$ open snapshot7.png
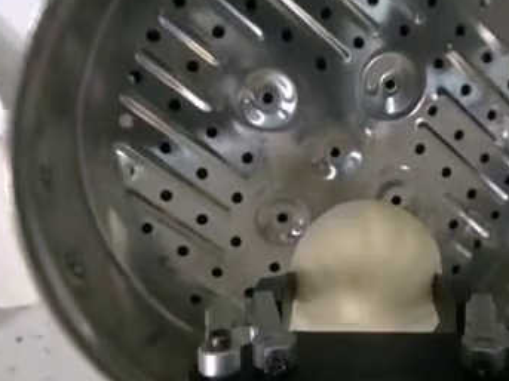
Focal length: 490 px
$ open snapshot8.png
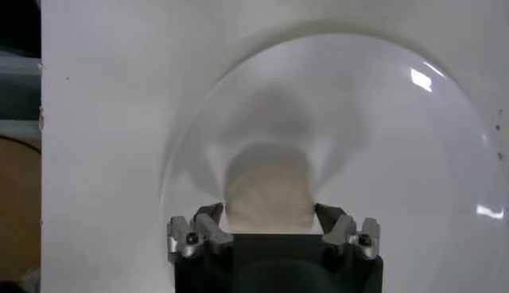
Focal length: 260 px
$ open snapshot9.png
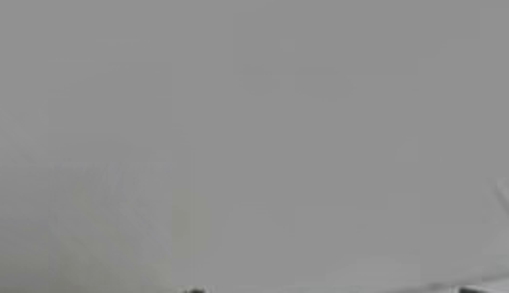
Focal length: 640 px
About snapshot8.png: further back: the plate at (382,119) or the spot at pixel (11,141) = the spot at pixel (11,141)
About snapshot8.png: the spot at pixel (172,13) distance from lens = 0.23 metres
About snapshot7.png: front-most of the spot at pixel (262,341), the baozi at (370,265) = the spot at pixel (262,341)
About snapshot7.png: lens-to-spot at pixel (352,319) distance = 0.24 metres
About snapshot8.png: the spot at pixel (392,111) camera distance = 0.26 metres
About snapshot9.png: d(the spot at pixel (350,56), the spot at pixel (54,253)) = 0.39 metres
